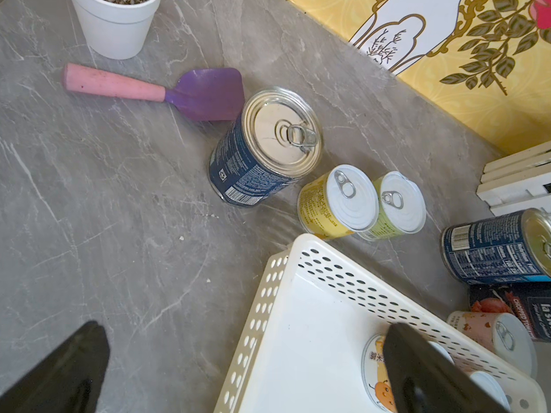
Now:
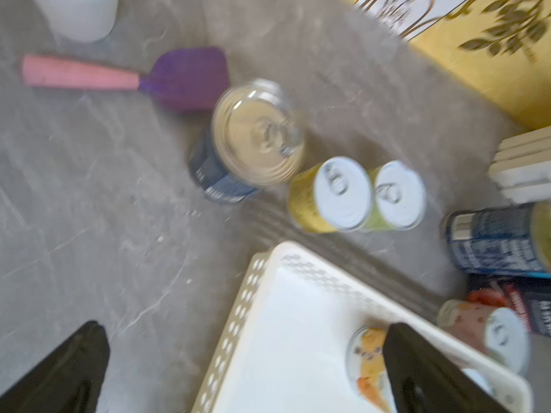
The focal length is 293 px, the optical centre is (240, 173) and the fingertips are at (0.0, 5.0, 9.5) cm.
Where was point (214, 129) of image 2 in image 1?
[243, 125]
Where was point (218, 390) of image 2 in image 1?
[244, 387]
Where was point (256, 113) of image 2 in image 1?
[278, 115]
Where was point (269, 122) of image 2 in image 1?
[288, 124]
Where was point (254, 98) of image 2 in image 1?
[276, 101]
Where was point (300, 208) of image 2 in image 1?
[311, 212]
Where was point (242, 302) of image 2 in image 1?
[263, 299]
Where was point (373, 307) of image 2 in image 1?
[387, 304]
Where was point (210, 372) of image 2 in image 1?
[232, 372]
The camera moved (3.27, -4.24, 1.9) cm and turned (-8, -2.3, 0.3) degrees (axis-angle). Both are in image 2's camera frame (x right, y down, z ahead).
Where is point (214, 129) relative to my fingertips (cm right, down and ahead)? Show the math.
Same point in image 1: (243, 125)
Lens distortion: small
Corrected for the turn = (243, 125) rotated by (8, 2.3, -0.3) degrees = (255, 82)
Parallax in y = 82 - 129 = -47 px
Pixels from centre = 82 - 173 = -91 px
Depth = (focal length * move down - pixels from centre * move ahead) / parallax = (293 * (-4.24) - (-91) * 1.9) / (-47) = (-1242.32 - (-172.9)) / (-47) = -1069.42 / (-47) = 22.8 cm
Right of the camera ≈ -2.0 cm
Down from the camera ≈ -3.2 cm
Offset = (right, down, depth) - fingertips = (-2.0, -3.2, 22.8) - (0.0, 5.0, 9.5) = (-2.0, -8.2, 13.3) cm
Is that point where the fingertips would close? no
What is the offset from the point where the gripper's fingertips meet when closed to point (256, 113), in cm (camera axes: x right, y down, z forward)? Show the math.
Same point in image 1: (278, 115)
Lens distortion: small
Corrected for the turn = (278, 115) rotated by (8, 2.3, -0.3) degrees = (291, 70)
Parallax in y = 70 - 113 = -43 px
Pixels from centre = 70 - 173 = -103 px
Depth = (focal length * move down - pixels from centre * move ahead) / parallax = (293 * (-4.24) - (-103) * 1.9) / (-43) = (-1242.32 - (-195.7)) / (-43) = -1046.62 / (-43) = 24.3 cm
Right of the camera ≈ 1.3 cm
Down from the camera ≈ -4.6 cm
Offset = (right, down, depth) - fingertips = (1.3, -4.6, 24.3) - (0.0, 5.0, 9.5) = (1.3, -9.6, 14.8) cm
Is that point where the fingertips would close? no
